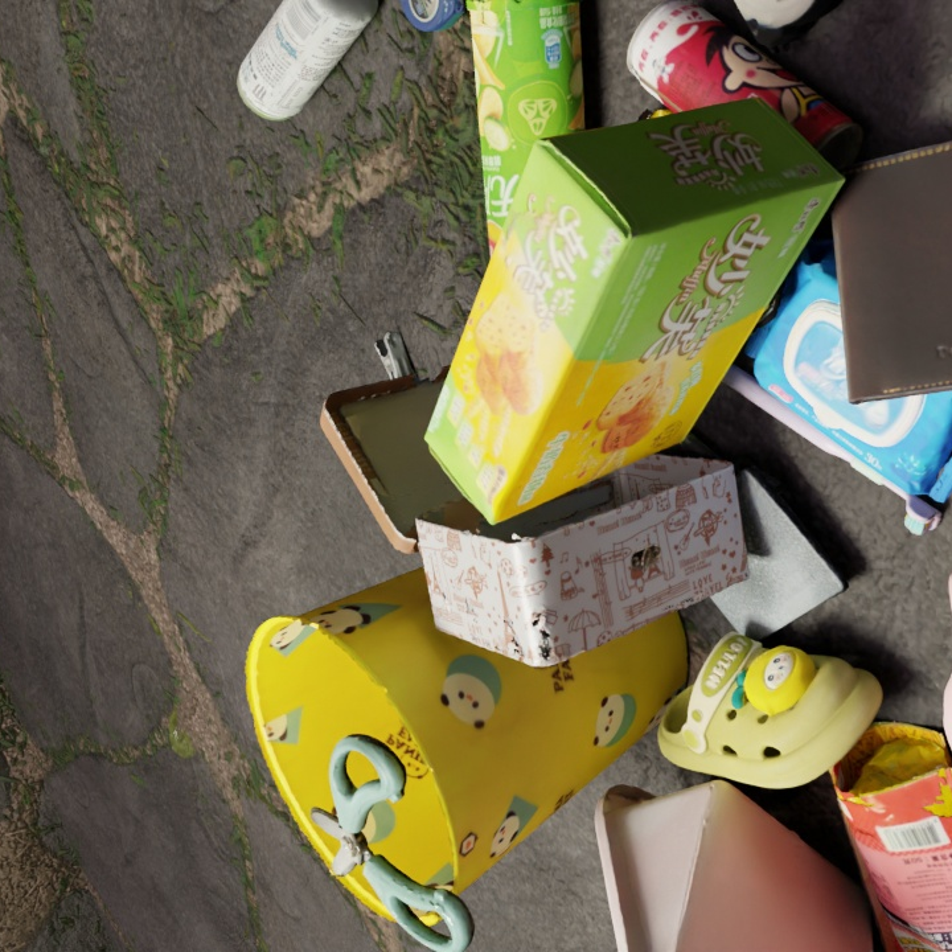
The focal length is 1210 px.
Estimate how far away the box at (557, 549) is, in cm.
79.9
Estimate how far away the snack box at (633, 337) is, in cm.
63.0
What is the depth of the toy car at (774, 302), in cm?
70.3
